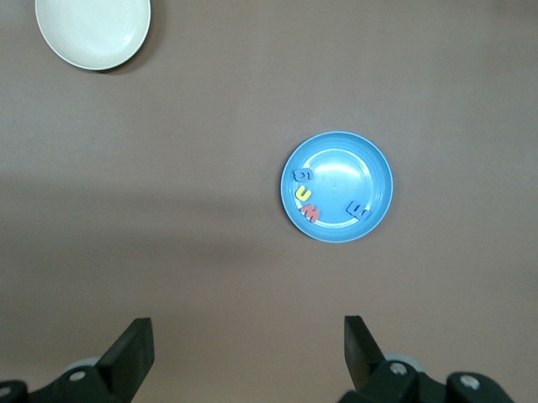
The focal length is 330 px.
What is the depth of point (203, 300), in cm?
62.2
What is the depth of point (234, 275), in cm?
61.6
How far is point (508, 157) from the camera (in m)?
0.579
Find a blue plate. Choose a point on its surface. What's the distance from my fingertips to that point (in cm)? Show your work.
Where the fingertips would meet: pixel (249, 321), depth ≈ 16.4 cm
Blue plate: pixel (337, 175), depth ≈ 58.8 cm
Ahead = object depth − fingertip depth = 58.8 − 16.4 = 42.4 cm
Right of the fingertips ≈ 13.1 cm
Down from the fingertips ≈ -10.8 cm
Total distance = √(ahead² + right² + down²) = √(42.4² + 13.1² + (-10.8)²) = 45.7 cm
